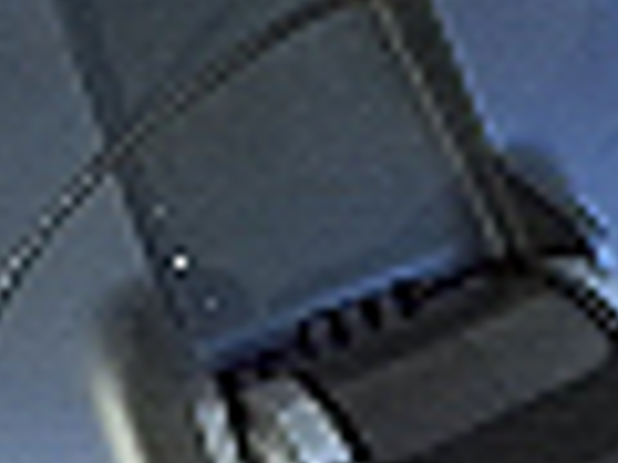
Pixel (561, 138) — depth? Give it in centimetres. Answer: around 50.5 cm
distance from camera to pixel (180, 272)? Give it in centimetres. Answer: around 44.6 cm
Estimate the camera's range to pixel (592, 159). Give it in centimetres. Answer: around 50.9 cm
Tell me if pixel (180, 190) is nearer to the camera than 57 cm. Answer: yes
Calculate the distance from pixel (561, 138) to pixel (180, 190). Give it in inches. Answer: around 8.3 in
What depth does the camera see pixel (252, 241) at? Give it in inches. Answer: around 18.2 in
